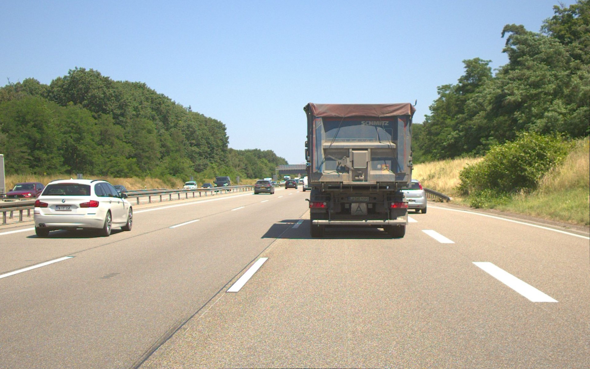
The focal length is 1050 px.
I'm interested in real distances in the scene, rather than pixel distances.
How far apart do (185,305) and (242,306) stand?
0.69 meters

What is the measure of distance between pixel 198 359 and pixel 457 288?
6.45m

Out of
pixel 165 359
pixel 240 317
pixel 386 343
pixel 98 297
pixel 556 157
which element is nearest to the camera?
pixel 165 359

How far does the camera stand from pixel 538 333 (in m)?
10.6

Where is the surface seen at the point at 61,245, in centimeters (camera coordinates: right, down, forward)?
(-519, 143, 2357)

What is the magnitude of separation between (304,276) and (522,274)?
11.5ft

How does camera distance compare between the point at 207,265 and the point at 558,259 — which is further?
the point at 558,259

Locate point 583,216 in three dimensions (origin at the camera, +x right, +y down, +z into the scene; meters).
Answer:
(9.35, 1.16, 33.92)

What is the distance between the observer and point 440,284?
15.1 m

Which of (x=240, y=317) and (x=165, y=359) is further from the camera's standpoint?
(x=240, y=317)

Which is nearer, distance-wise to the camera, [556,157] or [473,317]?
[473,317]

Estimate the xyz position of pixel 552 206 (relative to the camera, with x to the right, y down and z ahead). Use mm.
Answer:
(10059, 976, 40890)

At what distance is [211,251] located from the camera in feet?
71.7

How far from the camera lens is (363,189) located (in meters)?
24.9

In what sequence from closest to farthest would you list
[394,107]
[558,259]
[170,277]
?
1. [170,277]
2. [558,259]
3. [394,107]

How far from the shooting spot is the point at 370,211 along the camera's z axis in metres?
25.2

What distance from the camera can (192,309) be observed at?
40.3 ft

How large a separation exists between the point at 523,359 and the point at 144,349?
3348mm

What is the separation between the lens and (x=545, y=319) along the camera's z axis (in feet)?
38.0

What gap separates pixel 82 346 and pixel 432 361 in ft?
10.7

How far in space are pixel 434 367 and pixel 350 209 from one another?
17.2 meters

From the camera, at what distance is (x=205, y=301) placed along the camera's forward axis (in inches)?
516

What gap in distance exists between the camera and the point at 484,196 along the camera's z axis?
58.6 m
